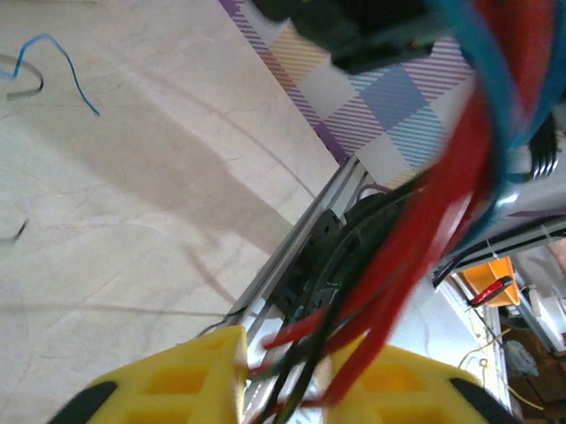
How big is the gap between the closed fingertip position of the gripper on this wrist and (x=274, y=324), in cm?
28.3

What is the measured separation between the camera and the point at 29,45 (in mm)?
305

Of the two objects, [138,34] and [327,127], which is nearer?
[138,34]

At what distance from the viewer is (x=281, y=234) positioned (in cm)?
43.5

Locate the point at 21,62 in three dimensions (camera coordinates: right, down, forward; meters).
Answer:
(-0.219, -0.129, 0.293)

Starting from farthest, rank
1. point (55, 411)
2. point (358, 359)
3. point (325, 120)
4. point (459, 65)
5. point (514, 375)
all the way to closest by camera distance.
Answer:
point (514, 375), point (325, 120), point (459, 65), point (55, 411), point (358, 359)

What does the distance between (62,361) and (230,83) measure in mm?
403

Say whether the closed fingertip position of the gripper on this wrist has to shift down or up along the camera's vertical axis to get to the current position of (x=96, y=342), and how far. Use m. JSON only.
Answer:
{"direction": "down", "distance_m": 0.056}

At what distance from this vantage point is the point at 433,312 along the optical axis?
64.0 cm

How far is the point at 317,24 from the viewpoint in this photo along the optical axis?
9.3cm

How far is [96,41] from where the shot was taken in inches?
14.14

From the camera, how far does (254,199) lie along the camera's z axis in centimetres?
42.8

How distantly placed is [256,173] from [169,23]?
233 mm

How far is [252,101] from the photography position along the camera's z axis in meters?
0.521

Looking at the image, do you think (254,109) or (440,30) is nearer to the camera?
(440,30)

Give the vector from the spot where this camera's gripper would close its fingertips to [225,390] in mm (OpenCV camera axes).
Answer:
(-11, -1, -27)

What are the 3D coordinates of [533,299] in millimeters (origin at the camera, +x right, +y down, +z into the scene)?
(828, 281, 1112)

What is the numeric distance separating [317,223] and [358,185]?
19.7 centimetres

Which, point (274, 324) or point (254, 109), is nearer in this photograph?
point (274, 324)

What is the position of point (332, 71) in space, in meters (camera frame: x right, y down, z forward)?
(0.101, -0.261, 0.638)

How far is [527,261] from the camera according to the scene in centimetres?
117.3

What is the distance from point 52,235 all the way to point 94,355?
0.092 m

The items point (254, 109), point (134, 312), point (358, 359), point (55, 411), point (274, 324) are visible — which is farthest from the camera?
point (254, 109)

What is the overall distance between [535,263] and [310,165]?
105.0cm

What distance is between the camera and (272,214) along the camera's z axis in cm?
44.1

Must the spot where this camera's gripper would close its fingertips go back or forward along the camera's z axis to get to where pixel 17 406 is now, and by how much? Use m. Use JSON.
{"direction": "forward", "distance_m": 0.109}

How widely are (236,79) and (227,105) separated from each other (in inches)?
2.78
